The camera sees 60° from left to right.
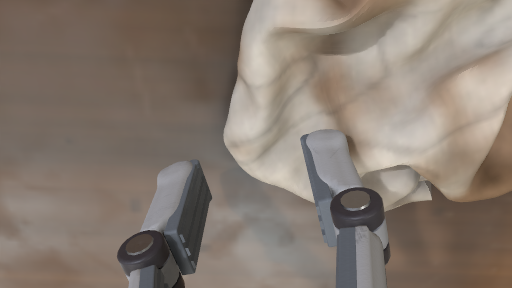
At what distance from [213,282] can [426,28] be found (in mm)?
140

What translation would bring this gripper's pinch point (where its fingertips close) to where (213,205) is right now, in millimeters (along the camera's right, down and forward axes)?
(-17, 11, 55)

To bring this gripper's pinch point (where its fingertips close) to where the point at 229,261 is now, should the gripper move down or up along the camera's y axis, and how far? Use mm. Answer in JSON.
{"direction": "down", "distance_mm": 37}

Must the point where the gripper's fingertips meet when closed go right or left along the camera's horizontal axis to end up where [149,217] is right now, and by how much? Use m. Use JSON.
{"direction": "left", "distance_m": 0.028}

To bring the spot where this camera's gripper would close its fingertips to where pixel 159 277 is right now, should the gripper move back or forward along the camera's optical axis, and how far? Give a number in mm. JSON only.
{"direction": "back", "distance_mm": 30}

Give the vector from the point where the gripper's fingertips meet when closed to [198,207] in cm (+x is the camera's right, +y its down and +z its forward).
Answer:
(-1.6, 0.4, 0.0)

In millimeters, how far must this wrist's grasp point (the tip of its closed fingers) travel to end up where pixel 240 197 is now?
53

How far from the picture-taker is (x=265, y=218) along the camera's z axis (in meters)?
0.186

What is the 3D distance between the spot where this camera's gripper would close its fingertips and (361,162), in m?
0.038

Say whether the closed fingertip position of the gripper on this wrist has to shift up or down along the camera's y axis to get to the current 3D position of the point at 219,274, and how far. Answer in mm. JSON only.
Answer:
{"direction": "down", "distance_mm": 44}

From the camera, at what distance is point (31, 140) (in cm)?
17.0

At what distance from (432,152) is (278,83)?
0.051 meters

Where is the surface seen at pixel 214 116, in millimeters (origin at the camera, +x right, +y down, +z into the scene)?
(-15, -10, 165)

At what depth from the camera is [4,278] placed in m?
0.204

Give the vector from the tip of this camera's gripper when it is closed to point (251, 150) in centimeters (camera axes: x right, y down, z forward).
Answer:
(-0.1, -1.2, 2.5)

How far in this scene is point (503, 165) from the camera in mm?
143

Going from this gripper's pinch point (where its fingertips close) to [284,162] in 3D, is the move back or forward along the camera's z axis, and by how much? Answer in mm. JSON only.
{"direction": "forward", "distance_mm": 31}

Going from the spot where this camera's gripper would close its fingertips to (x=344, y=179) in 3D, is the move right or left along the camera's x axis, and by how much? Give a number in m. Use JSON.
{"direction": "right", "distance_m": 0.022}

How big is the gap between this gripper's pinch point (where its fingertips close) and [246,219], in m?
0.060
